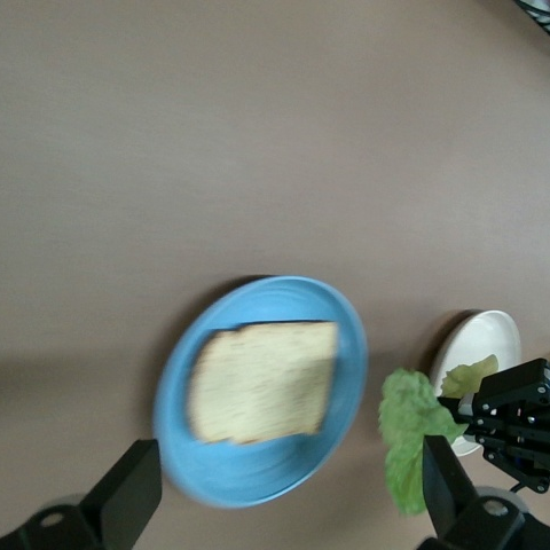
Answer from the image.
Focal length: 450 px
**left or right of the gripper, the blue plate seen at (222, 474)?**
left

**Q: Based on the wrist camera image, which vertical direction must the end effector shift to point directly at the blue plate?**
down

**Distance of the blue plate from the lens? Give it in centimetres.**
36.6cm

